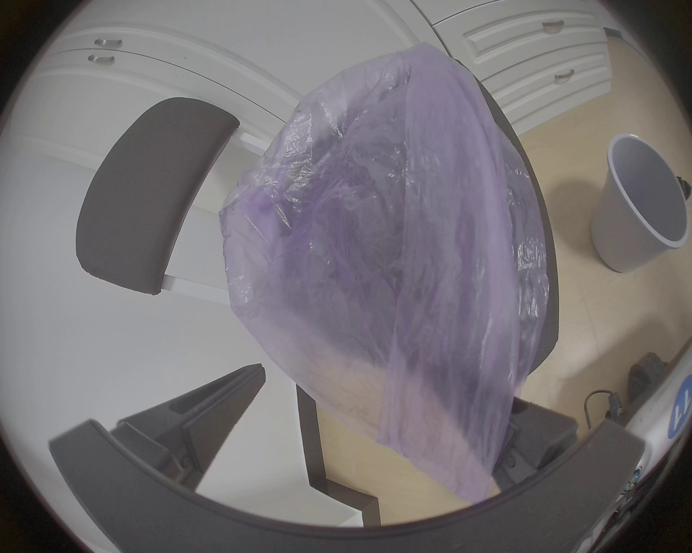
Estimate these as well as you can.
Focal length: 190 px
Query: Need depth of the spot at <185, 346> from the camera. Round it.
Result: 50cm.
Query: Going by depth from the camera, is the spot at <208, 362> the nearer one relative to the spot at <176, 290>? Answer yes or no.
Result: No.
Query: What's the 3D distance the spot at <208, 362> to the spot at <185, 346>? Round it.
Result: 10cm.
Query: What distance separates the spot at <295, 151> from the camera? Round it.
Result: 22cm.
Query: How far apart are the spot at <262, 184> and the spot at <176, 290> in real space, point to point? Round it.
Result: 23cm.
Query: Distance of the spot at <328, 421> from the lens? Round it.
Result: 67cm.
